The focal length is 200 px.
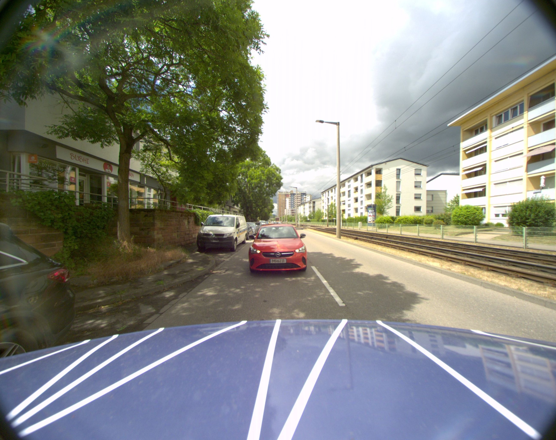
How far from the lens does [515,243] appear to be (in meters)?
12.5

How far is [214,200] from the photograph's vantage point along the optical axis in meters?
7.88

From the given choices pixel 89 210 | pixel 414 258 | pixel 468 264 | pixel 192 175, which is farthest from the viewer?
pixel 414 258

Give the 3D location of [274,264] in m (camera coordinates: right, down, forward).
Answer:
(-0.13, 1.10, 5.12)

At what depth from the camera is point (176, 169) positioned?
15.2 feet

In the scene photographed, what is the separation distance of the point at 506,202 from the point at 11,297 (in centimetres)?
3332

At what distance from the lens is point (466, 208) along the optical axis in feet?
69.8

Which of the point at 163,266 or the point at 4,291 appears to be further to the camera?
the point at 163,266

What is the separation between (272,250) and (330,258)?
383cm

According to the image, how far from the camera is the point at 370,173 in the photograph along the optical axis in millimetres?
47667

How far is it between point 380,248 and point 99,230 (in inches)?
519

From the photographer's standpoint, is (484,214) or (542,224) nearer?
(542,224)

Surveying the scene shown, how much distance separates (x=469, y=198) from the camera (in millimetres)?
25555

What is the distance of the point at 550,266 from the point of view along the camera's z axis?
698cm

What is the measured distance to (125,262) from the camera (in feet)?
17.4

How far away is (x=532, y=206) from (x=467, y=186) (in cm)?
1603

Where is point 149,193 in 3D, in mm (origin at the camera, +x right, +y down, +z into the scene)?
(-9341, -2031, 14031)

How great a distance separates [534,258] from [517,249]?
2349 millimetres

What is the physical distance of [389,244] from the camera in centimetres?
1388

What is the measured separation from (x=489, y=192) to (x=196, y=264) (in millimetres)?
32260

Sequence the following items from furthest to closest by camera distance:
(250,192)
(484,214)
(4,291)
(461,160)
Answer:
1. (250,192)
2. (461,160)
3. (484,214)
4. (4,291)

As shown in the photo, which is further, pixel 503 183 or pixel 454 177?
pixel 454 177

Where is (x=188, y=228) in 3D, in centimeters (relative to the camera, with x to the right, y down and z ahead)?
(-497, 32, 1070)
